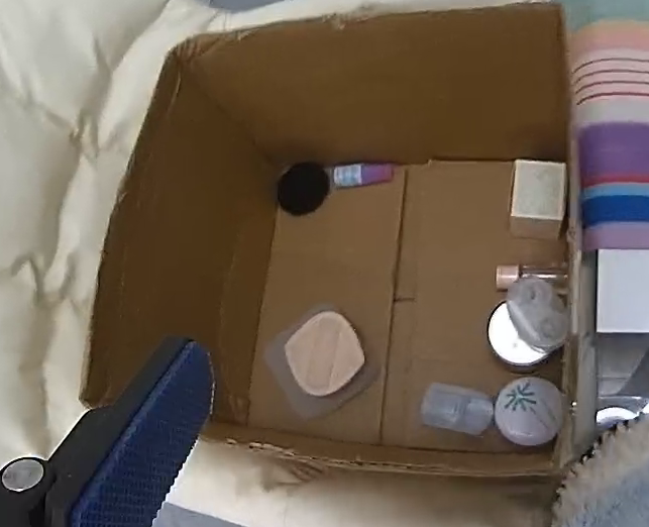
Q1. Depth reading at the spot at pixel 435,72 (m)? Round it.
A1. 0.42 m

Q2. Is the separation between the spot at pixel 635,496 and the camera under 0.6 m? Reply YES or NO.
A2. YES

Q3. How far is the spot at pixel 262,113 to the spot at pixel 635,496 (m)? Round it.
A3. 0.41 m

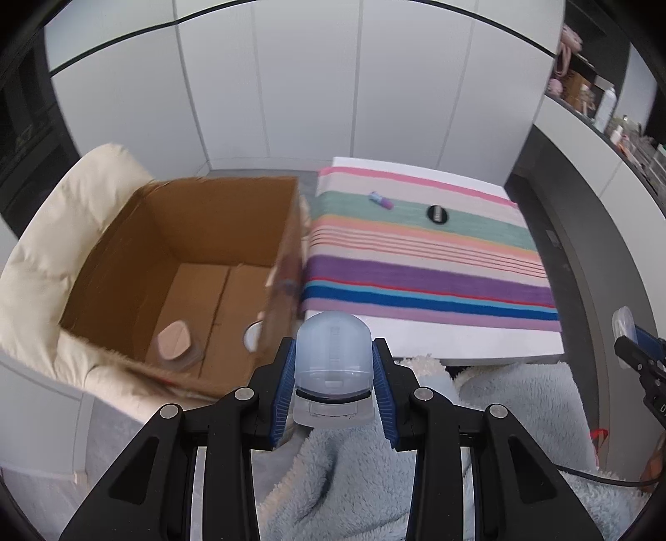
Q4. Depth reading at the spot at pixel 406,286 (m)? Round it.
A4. 0.44 m

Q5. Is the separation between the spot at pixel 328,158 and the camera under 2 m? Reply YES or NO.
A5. YES

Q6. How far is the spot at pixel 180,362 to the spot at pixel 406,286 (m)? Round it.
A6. 0.41 m

